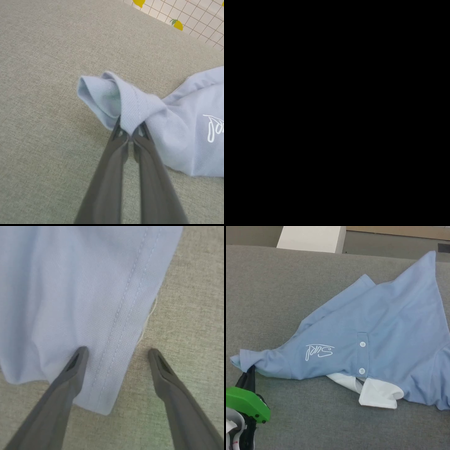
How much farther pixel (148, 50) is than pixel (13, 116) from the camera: 9 cm.
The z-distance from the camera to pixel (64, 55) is 21 cm.
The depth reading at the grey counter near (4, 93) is 17 cm.
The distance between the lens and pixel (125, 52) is 24 cm.
